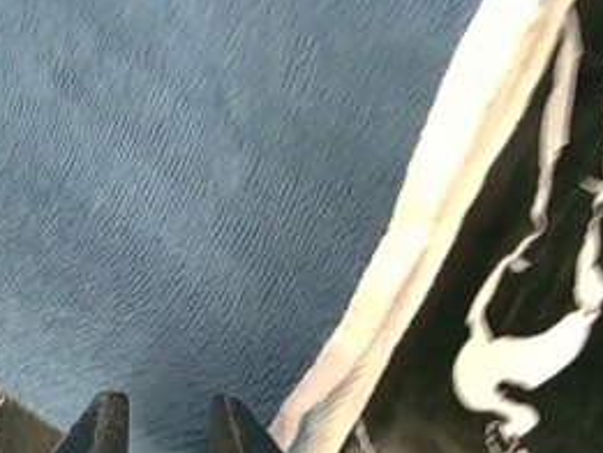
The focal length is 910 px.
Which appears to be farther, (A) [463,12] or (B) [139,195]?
(B) [139,195]

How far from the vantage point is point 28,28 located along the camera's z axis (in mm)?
175

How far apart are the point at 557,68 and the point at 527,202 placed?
2.3cm

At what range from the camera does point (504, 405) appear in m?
0.168

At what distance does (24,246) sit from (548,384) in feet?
0.338

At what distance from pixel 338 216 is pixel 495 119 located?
0.030m

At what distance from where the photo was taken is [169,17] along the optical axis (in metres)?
0.166

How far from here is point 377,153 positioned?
15.5 centimetres

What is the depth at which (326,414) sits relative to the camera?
16.1 cm

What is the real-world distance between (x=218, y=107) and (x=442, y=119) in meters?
0.041

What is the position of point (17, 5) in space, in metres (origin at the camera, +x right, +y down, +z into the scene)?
(-0.056, -0.043, 0.176)

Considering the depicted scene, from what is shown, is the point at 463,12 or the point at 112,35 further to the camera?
the point at 112,35

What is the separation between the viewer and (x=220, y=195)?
165mm

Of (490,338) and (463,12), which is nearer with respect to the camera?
(463,12)

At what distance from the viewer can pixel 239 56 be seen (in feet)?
0.533

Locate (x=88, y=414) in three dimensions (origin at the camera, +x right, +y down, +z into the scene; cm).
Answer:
(-3.1, 2.8, 12.8)

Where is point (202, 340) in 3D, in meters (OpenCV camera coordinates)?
(-0.019, 0.021, 0.167)

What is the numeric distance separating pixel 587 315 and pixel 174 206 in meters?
0.075

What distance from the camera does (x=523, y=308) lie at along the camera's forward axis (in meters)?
0.166

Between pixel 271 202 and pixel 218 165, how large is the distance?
0.012 m

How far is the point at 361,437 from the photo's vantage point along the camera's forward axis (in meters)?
0.178
